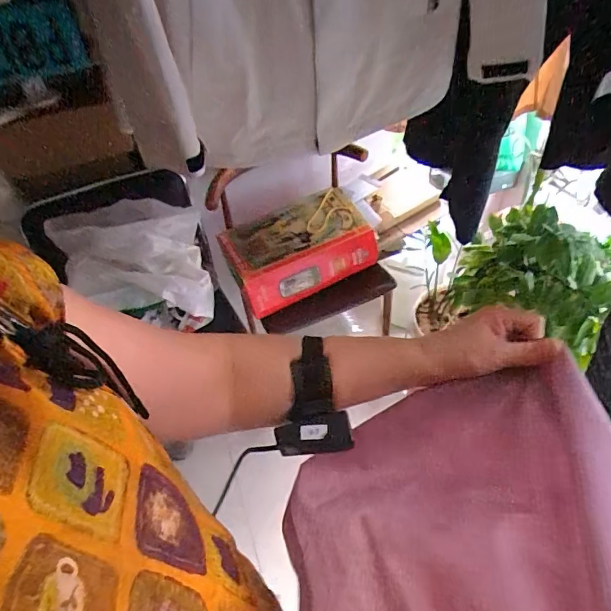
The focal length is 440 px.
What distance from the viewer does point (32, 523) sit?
0.178 metres

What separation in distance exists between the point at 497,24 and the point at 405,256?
979 mm

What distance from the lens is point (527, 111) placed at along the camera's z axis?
4.453ft

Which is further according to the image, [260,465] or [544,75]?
[544,75]

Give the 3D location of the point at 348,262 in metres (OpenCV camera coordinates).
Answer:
(0.133, -0.131, 1.367)

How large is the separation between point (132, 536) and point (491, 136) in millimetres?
955

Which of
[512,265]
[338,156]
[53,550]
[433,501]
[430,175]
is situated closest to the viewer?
[53,550]

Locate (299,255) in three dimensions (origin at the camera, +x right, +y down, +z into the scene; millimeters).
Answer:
(-19, -150, 1335)

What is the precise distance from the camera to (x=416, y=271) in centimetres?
151.1

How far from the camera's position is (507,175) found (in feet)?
6.265

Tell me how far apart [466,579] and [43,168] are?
60.99 inches

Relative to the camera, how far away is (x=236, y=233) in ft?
4.856

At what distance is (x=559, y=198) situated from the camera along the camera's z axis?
1.565 meters

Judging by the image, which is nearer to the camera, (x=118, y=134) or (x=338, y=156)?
(x=118, y=134)

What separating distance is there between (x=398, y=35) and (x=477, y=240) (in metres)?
0.903

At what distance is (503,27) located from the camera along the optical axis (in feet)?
1.874

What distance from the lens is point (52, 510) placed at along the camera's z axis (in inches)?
7.32

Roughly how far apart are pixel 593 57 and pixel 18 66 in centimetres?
136.7

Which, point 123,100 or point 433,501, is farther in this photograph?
point 123,100

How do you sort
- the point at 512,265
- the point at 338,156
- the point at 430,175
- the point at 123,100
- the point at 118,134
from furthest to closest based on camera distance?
1. the point at 430,175
2. the point at 338,156
3. the point at 118,134
4. the point at 512,265
5. the point at 123,100

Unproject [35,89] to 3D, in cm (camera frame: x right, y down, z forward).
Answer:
(-76.9, -61.6, 126.6)

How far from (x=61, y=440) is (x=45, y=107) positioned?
1.422 meters

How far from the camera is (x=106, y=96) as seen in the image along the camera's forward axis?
121.4 cm
